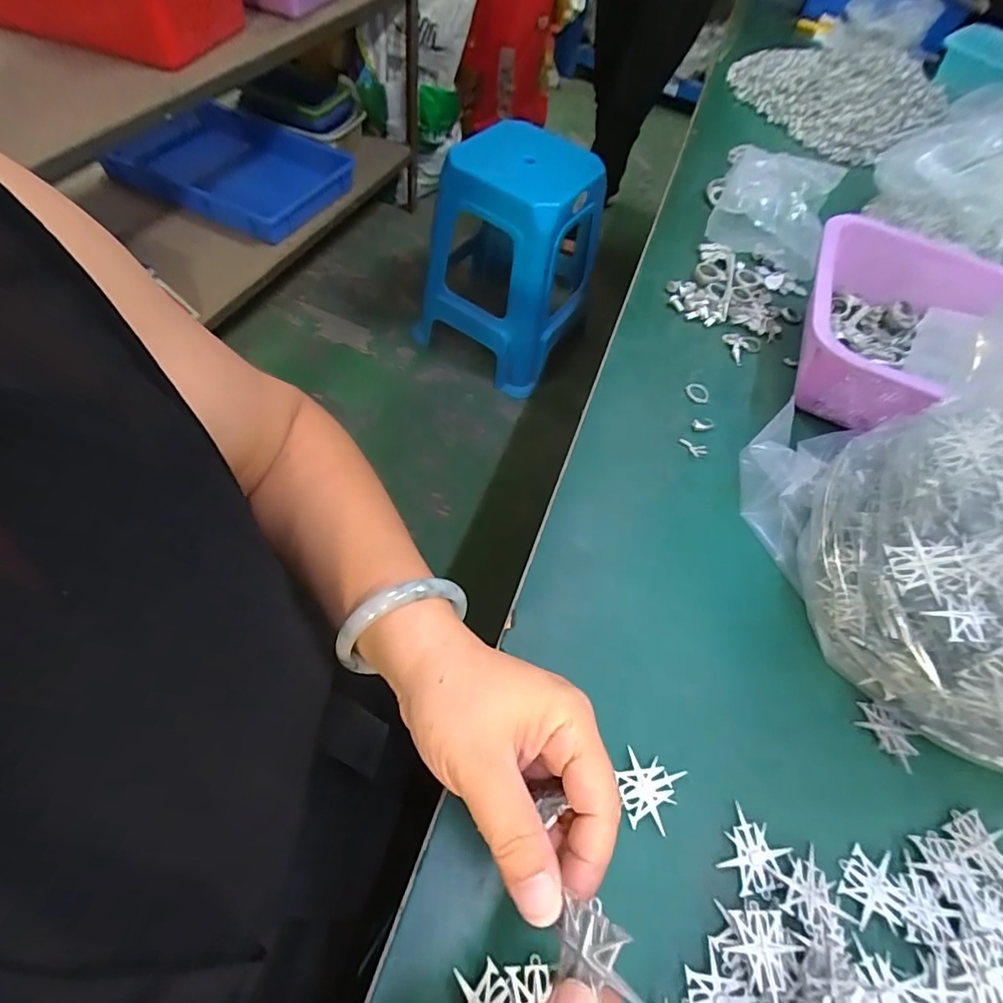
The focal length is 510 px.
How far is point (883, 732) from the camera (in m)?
0.305
